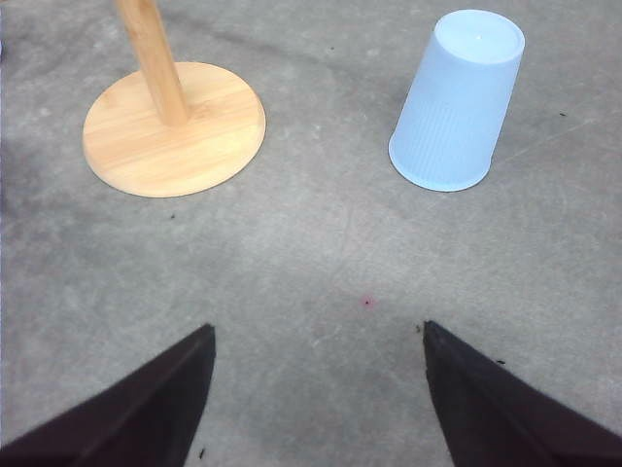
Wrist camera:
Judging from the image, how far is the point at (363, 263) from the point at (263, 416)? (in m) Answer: It comes to 0.120 m.
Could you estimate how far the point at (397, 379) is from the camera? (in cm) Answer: The point at (397, 379) sits about 27.0 cm away.
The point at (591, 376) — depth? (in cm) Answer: Estimated at 27.3 cm.
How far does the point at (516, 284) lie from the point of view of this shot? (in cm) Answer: Close to 30.6 cm.
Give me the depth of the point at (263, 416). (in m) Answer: 0.257 m from the camera.
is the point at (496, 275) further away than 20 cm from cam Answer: Yes.
